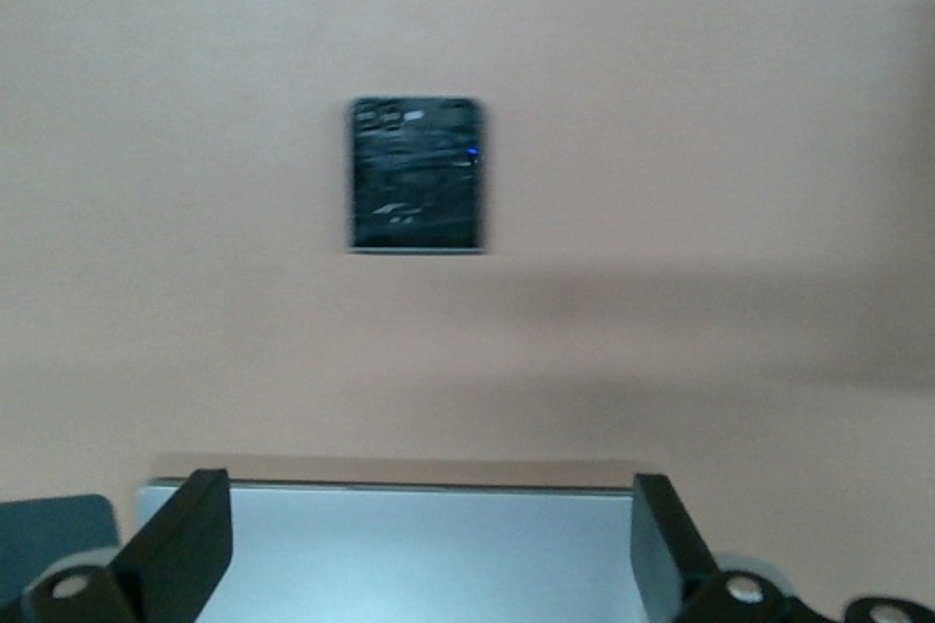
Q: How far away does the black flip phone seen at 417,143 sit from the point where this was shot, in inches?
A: Depth: 15 inches.
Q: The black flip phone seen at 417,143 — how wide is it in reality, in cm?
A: Just about 7 centimetres.
